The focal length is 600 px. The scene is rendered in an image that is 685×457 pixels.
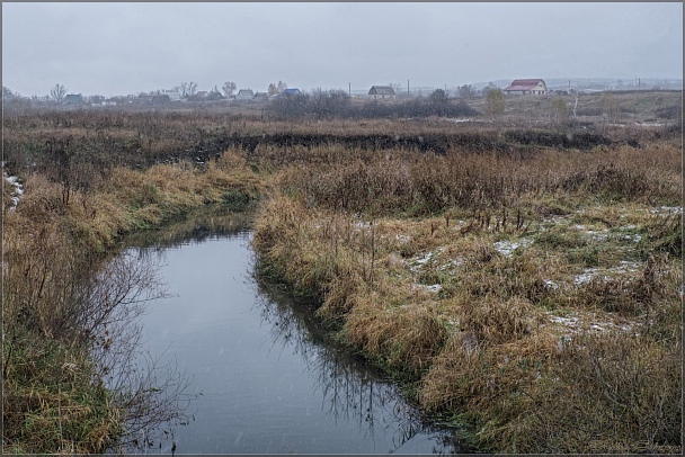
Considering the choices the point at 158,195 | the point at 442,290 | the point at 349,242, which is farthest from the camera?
the point at 158,195

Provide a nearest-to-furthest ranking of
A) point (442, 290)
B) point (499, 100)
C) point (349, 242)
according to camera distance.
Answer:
point (442, 290) < point (349, 242) < point (499, 100)

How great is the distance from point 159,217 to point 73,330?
11351 millimetres

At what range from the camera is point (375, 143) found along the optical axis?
88.8ft

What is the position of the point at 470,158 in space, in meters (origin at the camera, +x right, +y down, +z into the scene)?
(3.69, -2.03, 17.17)

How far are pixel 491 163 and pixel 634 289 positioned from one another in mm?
8967

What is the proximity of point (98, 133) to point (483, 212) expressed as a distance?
19.1 metres

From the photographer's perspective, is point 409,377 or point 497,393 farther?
point 409,377

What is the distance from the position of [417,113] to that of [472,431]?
51887 millimetres

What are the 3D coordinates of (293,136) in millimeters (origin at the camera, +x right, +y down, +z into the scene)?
(-2356, -4415, 28641)

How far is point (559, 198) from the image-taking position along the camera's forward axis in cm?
1361

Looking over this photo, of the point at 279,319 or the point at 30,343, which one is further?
the point at 279,319

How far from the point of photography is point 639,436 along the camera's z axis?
4.68m

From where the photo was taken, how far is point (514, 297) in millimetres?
8086

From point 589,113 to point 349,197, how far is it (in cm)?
5175

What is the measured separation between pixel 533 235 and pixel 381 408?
17.5 feet

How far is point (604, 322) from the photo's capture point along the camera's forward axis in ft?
24.2

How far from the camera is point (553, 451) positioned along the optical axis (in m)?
4.84

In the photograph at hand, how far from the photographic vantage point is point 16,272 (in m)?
7.26

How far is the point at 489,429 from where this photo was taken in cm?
605

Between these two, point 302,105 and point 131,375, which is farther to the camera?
point 302,105

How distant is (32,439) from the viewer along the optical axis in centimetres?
552

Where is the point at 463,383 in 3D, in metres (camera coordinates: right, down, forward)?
(1.36, 1.74, 6.69)
